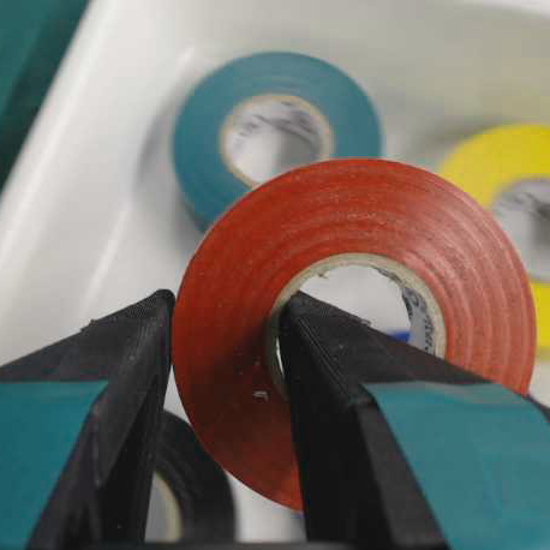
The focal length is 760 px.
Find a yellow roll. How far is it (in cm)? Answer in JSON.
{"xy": [532, 174], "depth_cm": 24.0}
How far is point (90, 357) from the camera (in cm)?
11.8
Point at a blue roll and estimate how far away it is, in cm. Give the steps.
Position in the image: (318, 105)
Endpoints: (174, 162), (359, 86)
Span in pixels = √((359 - 174)² + (162 - 86)²) = 200 px
Physical span ≈ 6.7 cm
Depth = focal length × physical span / span in pixels = 760 × 6.7 / 200 = 25.5 cm
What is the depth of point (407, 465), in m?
0.078
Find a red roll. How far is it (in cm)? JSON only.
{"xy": [386, 209], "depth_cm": 14.1}
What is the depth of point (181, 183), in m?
0.250
